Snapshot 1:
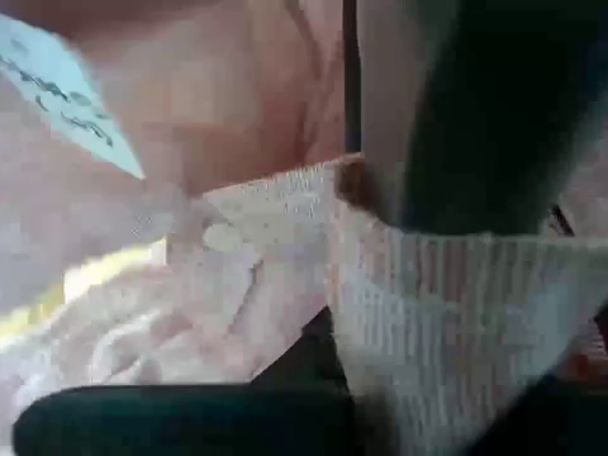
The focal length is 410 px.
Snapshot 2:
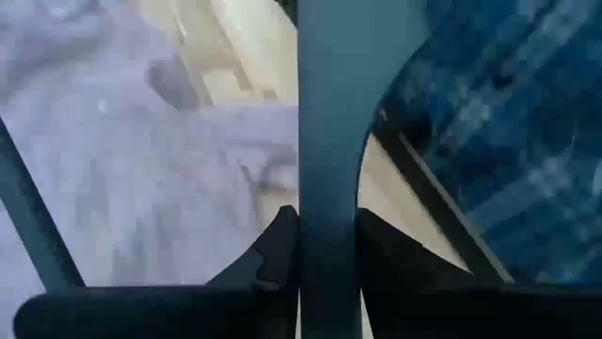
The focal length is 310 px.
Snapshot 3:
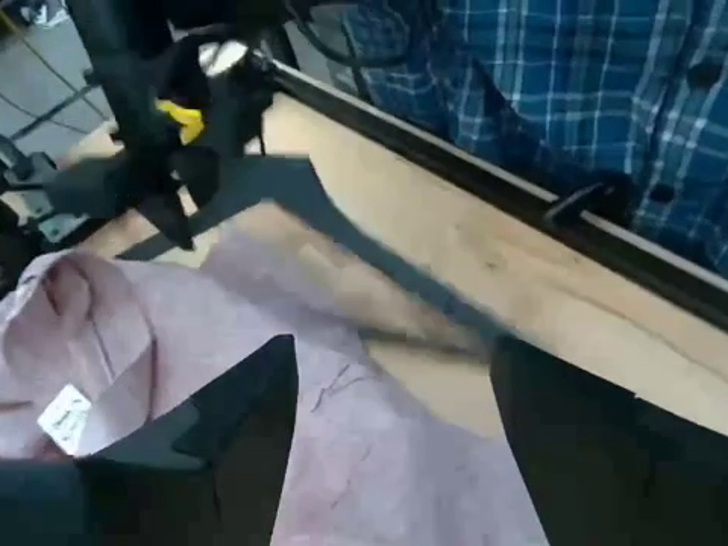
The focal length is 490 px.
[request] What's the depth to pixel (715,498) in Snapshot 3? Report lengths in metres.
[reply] 0.051 metres
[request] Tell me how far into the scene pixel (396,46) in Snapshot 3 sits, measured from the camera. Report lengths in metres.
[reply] 0.461 metres
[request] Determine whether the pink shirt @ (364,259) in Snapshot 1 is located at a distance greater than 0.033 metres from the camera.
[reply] yes
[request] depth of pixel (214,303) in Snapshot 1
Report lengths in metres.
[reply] 0.228 metres
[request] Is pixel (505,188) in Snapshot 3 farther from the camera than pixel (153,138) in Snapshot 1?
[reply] yes
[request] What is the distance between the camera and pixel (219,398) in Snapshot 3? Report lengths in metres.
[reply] 0.072 metres
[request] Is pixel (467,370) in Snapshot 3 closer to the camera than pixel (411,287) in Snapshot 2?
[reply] no
